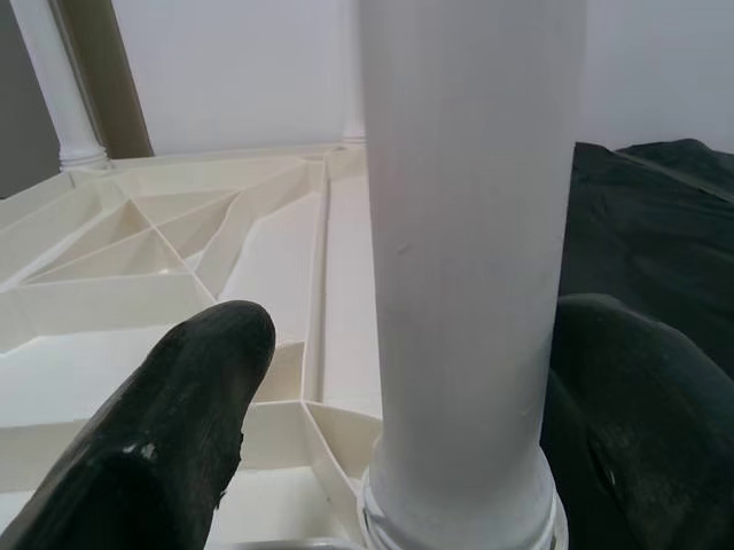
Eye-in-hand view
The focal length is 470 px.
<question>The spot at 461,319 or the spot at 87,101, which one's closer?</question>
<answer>the spot at 461,319</answer>
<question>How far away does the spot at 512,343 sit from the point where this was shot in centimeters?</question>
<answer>7.4cm</answer>
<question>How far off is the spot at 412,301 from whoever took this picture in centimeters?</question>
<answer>7.4cm</answer>
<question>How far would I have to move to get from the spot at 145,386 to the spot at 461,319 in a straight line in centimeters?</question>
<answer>4.7cm</answer>
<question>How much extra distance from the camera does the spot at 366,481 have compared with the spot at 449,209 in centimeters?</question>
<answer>3.3cm</answer>
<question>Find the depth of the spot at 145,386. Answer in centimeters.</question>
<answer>6.4cm</answer>
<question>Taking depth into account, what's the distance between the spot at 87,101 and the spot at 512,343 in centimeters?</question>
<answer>60.1cm</answer>
